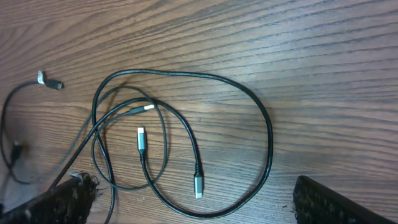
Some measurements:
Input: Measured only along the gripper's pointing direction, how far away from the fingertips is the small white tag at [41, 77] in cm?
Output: 21.8 centimeters.
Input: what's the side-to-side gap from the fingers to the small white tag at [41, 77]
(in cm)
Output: 23.4 centimeters left.
